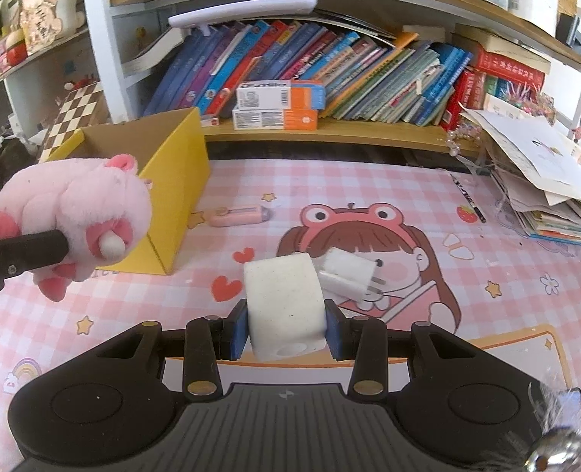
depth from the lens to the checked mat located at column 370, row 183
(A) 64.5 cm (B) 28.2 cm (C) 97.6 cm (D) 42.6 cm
(D) 42.6 cm

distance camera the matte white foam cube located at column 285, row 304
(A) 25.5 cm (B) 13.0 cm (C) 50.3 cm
(B) 13.0 cm

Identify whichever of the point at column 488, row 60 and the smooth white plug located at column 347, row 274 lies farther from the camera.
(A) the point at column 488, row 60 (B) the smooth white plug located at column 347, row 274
(A) the point at column 488, row 60

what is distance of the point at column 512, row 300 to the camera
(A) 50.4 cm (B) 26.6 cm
(B) 26.6 cm

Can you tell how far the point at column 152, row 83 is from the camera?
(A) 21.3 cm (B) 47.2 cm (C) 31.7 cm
(B) 47.2 cm

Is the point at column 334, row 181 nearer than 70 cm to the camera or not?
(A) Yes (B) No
(A) Yes

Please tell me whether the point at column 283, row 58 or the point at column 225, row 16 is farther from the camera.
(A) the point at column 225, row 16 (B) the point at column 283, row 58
(B) the point at column 283, row 58

